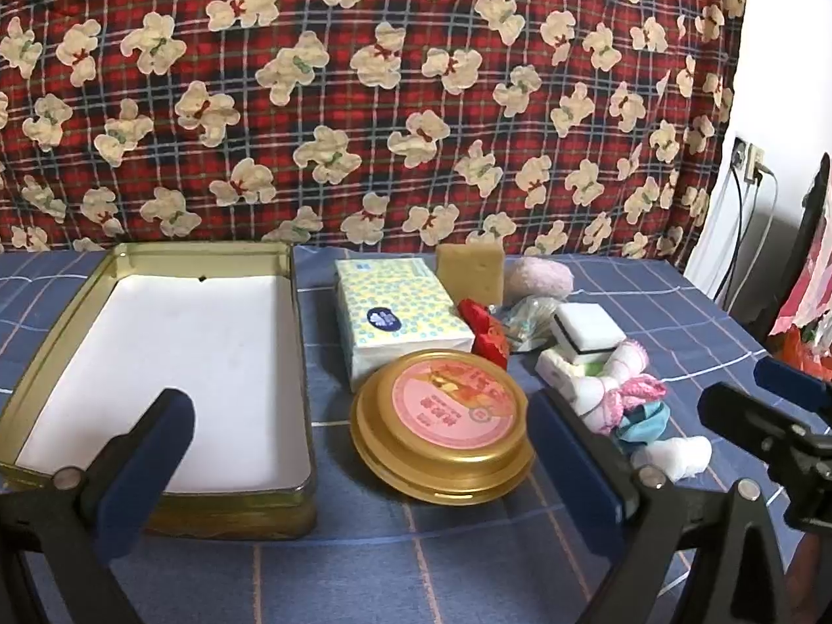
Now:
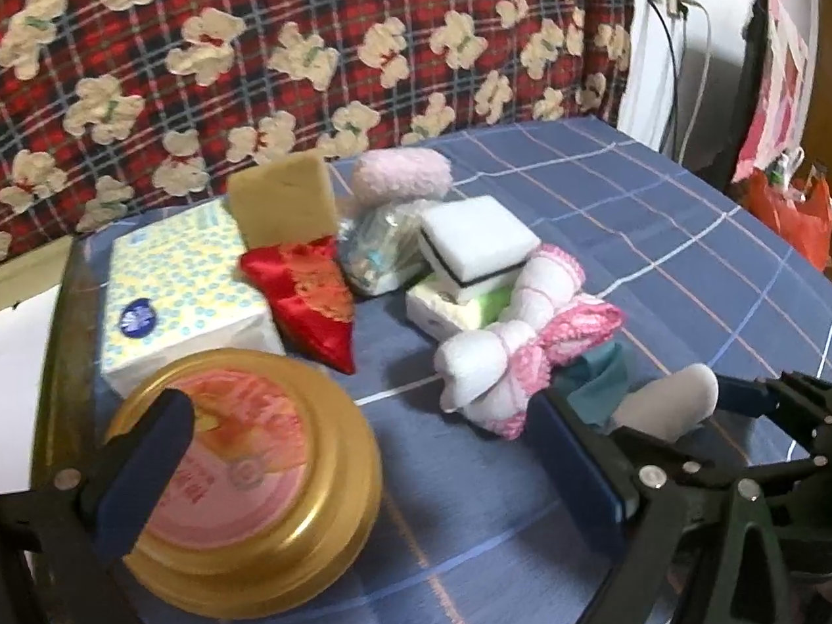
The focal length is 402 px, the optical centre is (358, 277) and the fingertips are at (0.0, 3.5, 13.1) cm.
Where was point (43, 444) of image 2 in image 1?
[301, 379]
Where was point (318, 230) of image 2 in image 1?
[487, 301]
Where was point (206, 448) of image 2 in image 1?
[453, 399]
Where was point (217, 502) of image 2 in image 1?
[462, 427]
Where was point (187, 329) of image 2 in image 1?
[424, 334]
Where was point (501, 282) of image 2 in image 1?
[599, 358]
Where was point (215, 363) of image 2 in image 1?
[451, 357]
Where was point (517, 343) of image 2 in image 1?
[610, 387]
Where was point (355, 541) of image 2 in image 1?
[521, 473]
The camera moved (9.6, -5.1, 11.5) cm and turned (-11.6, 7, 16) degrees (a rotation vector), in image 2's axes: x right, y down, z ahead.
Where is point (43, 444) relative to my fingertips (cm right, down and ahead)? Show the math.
Match in image 1: (301, 379)
Lens distortion: too large to triangulate
Estimated depth ~ 13.1 cm
Right of the camera ~ -14.6 cm
Down from the camera ~ 7.7 cm
Offset = (right, down, depth) - fingertips = (-14.6, 7.7, 13.1) - (0.0, 3.5, 13.1) = (-14.6, 4.2, 0.0) cm
If I closed now, would that point be between the fingertips? no
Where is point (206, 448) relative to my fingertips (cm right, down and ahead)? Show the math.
Match in image 1: (453, 399)
Lens distortion: too large to triangulate
Estimated depth ~ 13.0 cm
Right of the camera ~ -5.6 cm
Down from the camera ~ 6.3 cm
Offset = (right, down, depth) - fingertips = (-5.6, 6.3, 13.0) - (0.0, 3.5, 13.1) = (-5.6, 2.8, -0.1) cm
If I closed now, would that point be between the fingertips? no
